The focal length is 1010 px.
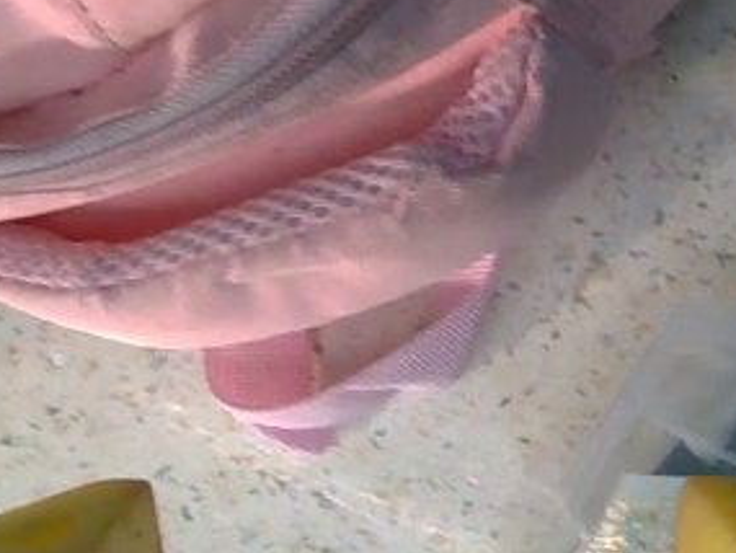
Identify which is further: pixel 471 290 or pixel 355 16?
pixel 471 290

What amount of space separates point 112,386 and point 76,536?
18.7 centimetres

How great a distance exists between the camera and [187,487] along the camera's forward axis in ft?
0.847

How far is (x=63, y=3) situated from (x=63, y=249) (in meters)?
0.048

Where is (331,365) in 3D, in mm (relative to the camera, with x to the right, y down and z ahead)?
(-8, 18, 220)

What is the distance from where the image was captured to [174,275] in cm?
18.0

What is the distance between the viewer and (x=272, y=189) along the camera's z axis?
0.174 m

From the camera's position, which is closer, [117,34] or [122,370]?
[117,34]

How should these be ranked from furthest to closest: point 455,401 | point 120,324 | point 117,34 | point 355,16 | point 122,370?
point 122,370 > point 455,401 > point 120,324 > point 117,34 > point 355,16

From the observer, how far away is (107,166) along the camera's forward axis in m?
0.164

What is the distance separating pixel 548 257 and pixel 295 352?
0.190 feet

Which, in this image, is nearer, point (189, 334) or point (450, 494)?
point (189, 334)

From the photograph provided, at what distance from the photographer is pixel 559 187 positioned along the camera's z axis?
0.165 meters

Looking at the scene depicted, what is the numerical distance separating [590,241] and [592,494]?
5.4 centimetres

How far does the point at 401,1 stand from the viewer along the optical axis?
146 millimetres

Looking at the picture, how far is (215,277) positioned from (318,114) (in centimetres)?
3.6

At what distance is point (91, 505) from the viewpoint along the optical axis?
3.43 inches

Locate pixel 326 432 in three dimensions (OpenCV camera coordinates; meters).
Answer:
(-0.009, 0.035, 0.239)

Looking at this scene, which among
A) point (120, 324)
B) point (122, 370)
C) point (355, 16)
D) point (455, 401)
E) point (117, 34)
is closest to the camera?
point (355, 16)

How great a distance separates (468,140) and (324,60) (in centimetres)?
2.6

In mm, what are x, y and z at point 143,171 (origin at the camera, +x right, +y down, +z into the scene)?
(-37, -17, 165)

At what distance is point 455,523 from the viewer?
0.232 metres

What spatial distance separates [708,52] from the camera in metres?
0.201
